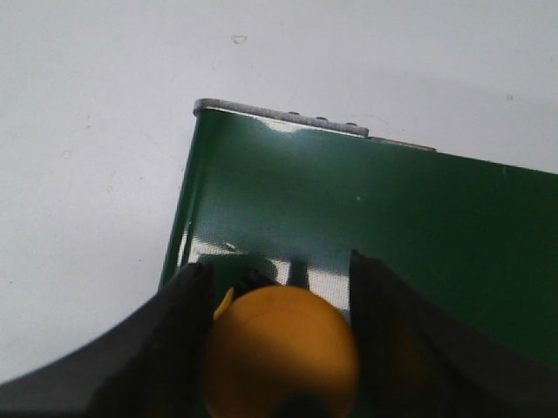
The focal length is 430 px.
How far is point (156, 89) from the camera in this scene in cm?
26.7

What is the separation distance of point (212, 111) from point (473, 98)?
0.183 m

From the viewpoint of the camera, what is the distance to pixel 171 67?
27.0 cm

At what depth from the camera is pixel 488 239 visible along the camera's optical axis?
0.194 metres

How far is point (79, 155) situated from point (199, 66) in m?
0.090

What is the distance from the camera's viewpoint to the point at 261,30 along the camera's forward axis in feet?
0.921

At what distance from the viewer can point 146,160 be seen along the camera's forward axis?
0.846 feet

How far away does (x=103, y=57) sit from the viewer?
26.8 cm

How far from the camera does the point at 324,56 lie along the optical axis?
0.281 m

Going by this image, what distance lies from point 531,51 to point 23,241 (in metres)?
0.344

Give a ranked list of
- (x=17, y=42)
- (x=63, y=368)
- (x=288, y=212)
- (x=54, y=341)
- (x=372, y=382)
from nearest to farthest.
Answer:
(x=63, y=368)
(x=372, y=382)
(x=288, y=212)
(x=54, y=341)
(x=17, y=42)

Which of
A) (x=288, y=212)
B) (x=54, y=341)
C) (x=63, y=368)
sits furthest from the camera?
(x=54, y=341)

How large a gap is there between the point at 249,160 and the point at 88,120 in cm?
12.5

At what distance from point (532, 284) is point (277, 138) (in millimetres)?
131

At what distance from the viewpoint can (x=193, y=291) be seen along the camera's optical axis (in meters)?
0.102

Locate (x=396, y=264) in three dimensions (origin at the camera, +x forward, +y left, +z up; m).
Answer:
(0.189, -0.051, -0.033)

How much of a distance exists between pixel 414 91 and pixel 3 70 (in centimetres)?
25.7

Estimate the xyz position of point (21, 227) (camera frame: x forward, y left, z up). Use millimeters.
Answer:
(245, 147, -22)

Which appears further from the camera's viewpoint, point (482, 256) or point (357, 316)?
point (482, 256)

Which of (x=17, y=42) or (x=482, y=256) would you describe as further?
(x=17, y=42)

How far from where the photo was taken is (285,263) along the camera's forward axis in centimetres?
18.5

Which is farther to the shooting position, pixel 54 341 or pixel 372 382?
pixel 54 341

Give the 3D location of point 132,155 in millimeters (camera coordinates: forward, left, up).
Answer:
(258, 89, 21)
